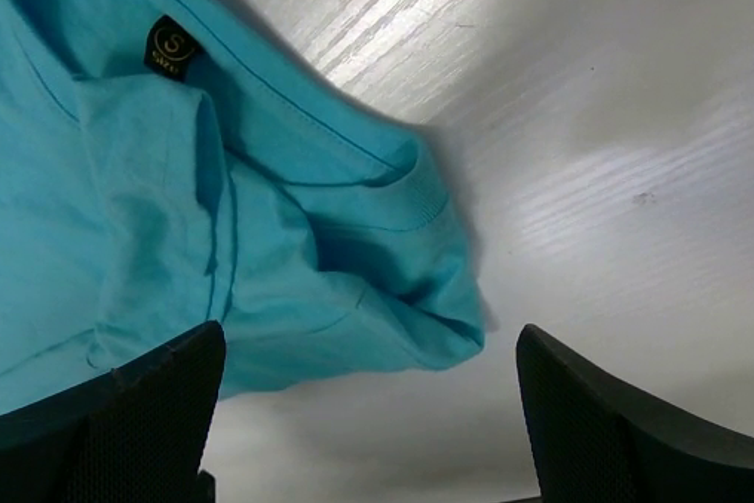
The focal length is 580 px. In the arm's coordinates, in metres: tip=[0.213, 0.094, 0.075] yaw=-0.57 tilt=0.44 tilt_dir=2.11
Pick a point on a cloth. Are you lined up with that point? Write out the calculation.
Cloth: pixel (37, 284)
Where the gripper would land: (443, 217)
Gap right in the image ≈ -0.231 m
Gap up in the image ≈ -0.104 m
Image right, in the arm's axes = (cos(yaw), sin(yaw)) = (cos(-0.57), sin(-0.57)) = (0.842, -0.540)
Image up, in the arm's axes = (-sin(yaw), cos(yaw)) = (0.540, 0.842)
Move = gap right × image right + gap up × image up = -0.231 × (0.842, -0.540) + (-0.104) × (0.540, 0.842) = (-0.251, 0.037) m
Goal = tip + move = (0.213, 0.094) + (-0.251, 0.037) = (-0.038, 0.131) m
Length of the move = √((-0.251)² + 0.037²) = 0.254 m
Lined up (within 0.02 m)? 0.254 ≥ 0.02, so no
